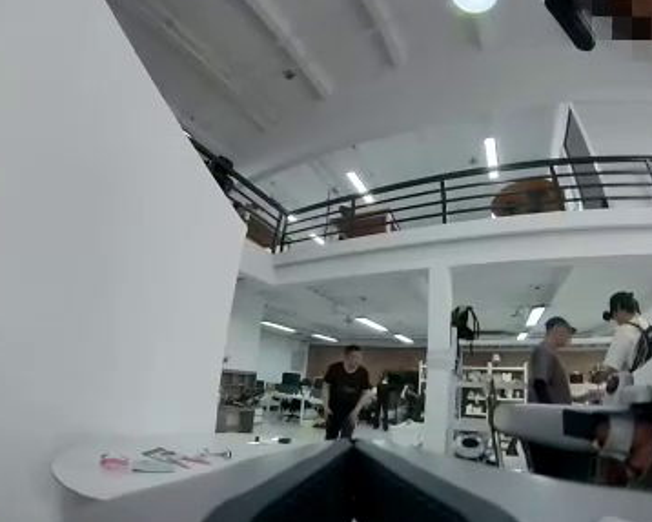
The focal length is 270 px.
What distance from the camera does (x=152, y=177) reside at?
1.319 m

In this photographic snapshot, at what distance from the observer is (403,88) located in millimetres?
4427

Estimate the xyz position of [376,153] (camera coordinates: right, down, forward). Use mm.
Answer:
(1133, -2550, 6357)

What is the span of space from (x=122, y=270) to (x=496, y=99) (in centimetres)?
495.9

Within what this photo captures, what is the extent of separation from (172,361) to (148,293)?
1.169 feet

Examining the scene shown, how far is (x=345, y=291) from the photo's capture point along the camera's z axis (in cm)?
491.5

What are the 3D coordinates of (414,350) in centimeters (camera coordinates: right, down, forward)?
(215.8, 215.3, 623.7)

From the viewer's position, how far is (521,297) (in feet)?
12.488

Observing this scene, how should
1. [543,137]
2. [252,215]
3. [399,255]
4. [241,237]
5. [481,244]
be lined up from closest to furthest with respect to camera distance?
[241,237]
[481,244]
[399,255]
[252,215]
[543,137]

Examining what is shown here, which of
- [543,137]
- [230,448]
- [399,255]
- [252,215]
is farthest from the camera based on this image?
[543,137]

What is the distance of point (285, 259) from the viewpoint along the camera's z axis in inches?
156.44

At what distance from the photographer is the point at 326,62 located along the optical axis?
4671 millimetres

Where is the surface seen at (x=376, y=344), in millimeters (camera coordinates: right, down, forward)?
(1245, 2083, 6556)

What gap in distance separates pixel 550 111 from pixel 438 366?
5.328 m

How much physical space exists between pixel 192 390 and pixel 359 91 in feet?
17.765

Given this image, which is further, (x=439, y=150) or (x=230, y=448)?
(x=439, y=150)

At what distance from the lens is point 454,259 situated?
2796mm

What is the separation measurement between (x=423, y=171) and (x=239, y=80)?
14.827 feet

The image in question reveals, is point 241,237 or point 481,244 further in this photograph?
point 481,244

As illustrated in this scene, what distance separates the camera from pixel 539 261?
2363mm

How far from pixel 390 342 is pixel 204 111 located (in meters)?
6.761

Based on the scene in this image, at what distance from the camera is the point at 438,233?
292.4cm

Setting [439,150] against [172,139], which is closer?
[172,139]
